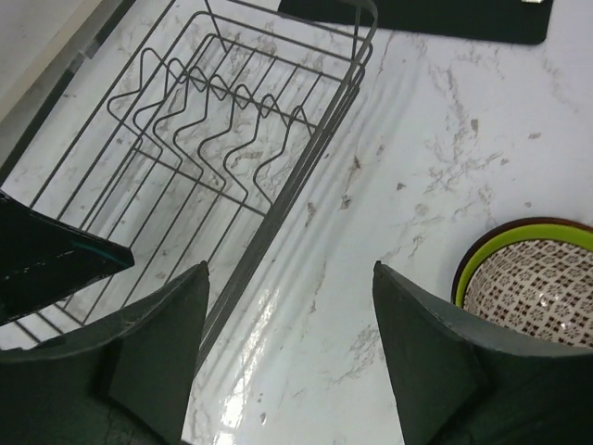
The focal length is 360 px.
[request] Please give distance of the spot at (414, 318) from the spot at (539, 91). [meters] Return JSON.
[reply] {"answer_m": 0.380}
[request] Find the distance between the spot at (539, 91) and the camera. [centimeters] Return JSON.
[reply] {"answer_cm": 36.5}
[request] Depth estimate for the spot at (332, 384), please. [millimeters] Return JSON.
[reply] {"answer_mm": 332}
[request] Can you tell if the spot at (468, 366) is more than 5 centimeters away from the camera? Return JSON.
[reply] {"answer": true}
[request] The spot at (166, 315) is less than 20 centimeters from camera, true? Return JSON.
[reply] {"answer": true}
